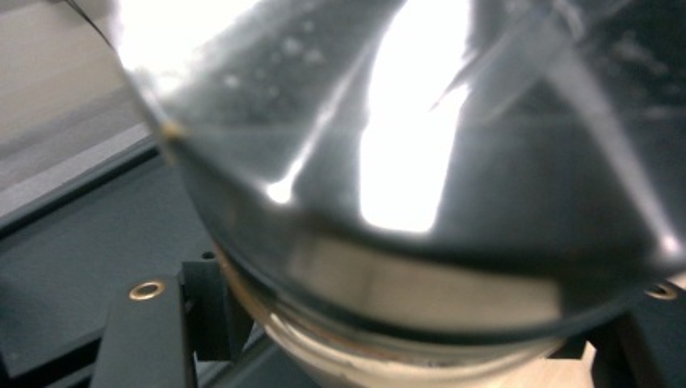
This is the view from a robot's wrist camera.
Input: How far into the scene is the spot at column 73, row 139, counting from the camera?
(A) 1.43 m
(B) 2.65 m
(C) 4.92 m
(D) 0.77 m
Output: A
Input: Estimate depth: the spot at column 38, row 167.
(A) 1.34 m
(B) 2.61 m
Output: A
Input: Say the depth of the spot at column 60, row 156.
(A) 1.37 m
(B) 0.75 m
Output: A
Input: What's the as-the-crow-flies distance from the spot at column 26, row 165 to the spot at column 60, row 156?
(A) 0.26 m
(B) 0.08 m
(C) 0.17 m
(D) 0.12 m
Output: D
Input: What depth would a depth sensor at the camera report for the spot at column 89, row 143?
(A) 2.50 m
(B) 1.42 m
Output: B
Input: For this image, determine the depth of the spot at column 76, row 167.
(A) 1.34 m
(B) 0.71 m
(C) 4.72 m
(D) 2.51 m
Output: A
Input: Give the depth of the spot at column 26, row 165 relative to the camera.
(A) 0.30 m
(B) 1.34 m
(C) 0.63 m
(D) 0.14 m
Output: B
